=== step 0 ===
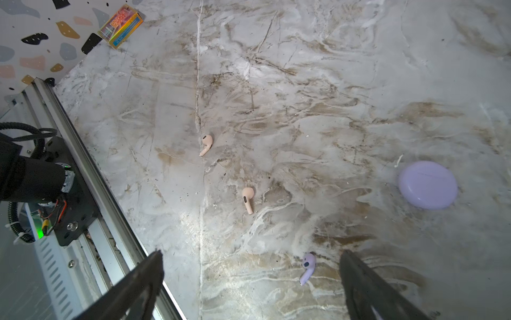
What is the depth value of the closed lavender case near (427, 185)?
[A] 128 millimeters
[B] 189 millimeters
B
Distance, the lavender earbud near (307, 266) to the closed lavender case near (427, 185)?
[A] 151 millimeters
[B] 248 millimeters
A
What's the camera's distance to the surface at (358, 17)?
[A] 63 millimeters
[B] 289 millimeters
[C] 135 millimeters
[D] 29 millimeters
B
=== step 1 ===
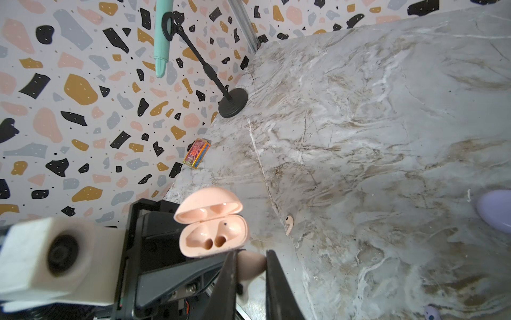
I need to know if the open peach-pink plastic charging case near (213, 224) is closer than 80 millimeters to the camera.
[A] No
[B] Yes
A
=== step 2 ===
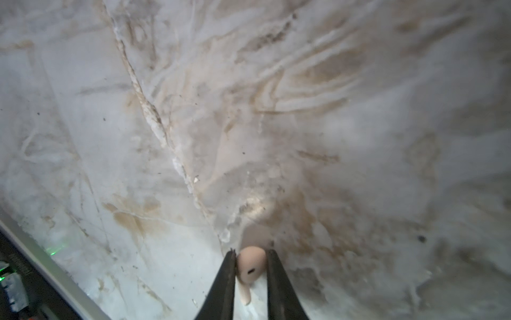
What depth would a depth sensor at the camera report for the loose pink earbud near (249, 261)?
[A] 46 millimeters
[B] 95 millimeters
B
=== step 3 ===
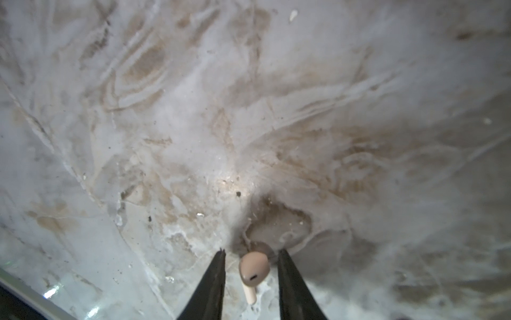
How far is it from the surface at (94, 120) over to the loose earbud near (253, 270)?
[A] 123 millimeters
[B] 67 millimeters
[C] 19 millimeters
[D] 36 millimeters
A
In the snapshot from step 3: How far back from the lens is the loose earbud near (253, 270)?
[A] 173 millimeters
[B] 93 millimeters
B
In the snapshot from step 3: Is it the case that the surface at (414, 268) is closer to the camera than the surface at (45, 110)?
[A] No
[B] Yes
B
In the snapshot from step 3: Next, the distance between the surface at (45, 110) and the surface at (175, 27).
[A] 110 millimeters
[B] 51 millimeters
A
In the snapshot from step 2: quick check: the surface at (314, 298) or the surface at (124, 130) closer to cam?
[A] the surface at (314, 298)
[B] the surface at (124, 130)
A
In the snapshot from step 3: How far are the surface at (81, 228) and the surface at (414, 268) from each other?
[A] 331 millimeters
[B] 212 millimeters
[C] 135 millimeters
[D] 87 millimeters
B
